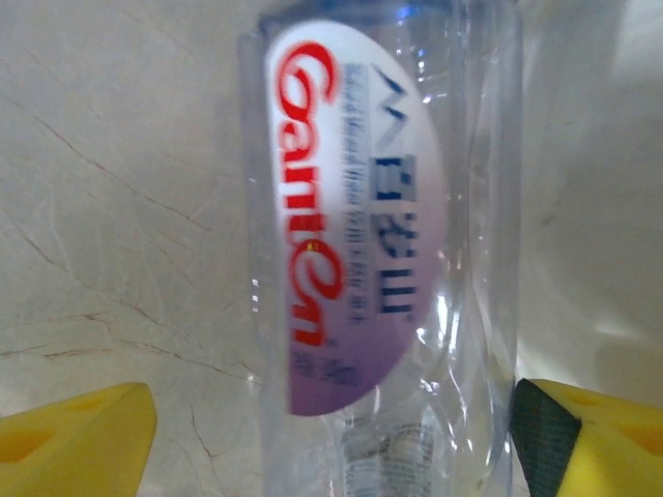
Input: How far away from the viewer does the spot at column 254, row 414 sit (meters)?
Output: 0.113 meters
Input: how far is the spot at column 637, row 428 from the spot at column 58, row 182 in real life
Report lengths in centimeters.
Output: 12.4 centimeters
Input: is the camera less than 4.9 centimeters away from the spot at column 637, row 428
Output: no
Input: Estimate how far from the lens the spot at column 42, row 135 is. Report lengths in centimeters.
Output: 8.9 centimeters
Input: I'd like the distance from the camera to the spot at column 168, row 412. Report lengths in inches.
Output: 4.1 inches
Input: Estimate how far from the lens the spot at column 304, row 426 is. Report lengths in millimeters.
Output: 118 millimeters
